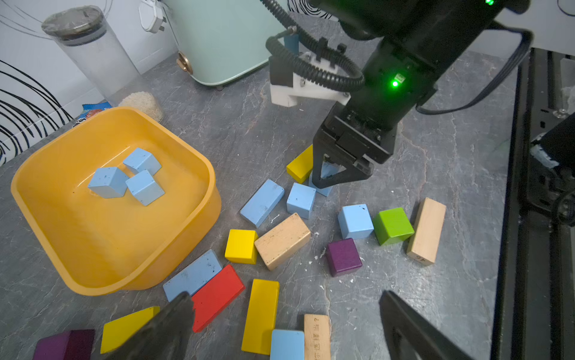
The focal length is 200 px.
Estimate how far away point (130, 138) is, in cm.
33.4
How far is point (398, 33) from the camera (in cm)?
14.7
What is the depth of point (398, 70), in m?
0.156
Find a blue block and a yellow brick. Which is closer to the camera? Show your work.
Blue block: pixel (268, 195), depth ≈ 27.1 cm
Yellow brick: pixel (240, 249), depth ≈ 22.2 cm
Compare the depths: 22.2 < 27.1
Answer: yellow brick
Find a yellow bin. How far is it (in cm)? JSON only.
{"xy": [114, 244], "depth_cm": 25.9}
